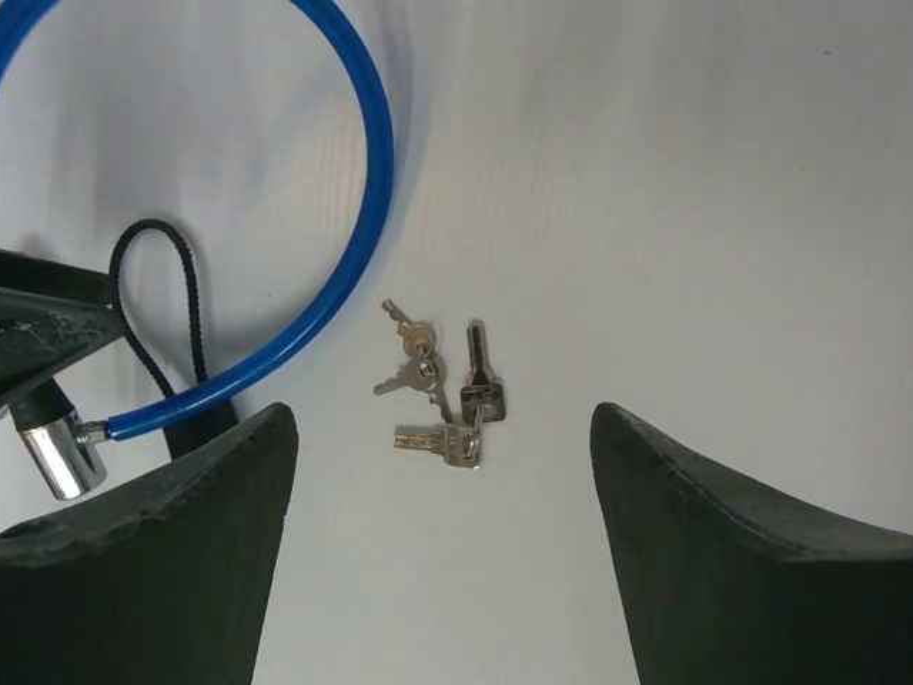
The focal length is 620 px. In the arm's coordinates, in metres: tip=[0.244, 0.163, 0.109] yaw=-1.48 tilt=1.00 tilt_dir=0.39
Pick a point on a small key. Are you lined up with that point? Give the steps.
Small key: pixel (441, 441)
Spot straight below the gripper: (553, 400)
Gap right in the picture ≈ -0.048 m
Gap up in the picture ≈ -0.019 m
Picture right, in the arm's axes = (cos(yaw), sin(yaw)) = (cos(-1.48), sin(-1.48)) = (0.091, -0.996)
Picture up, in the arm's axes = (-sin(yaw), cos(yaw)) = (0.996, 0.091)
Move = gap right · picture right + gap up · picture up = -0.048 · (0.091, -0.996) + (-0.019) · (0.996, 0.091) = (-0.023, 0.046) m
New position = tip + move = (0.244, 0.163) + (-0.023, 0.046) = (0.221, 0.209) m
Length of the move = √((-0.023)² + 0.046²) = 0.051 m
Lined up (within 0.02 m)? 0.051 ≥ 0.02, so no
